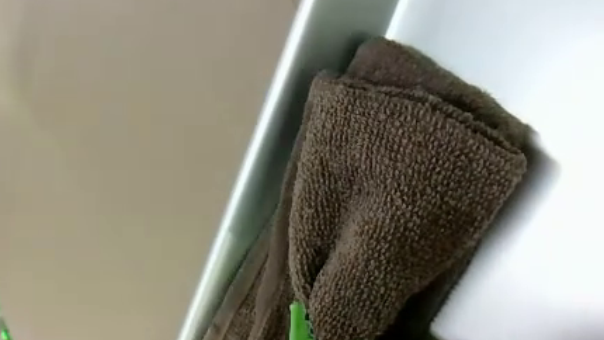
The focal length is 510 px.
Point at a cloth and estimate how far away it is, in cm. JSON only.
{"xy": [408, 159], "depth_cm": 11.8}
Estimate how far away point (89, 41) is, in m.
0.309
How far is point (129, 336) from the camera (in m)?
0.272
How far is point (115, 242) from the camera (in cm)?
28.2
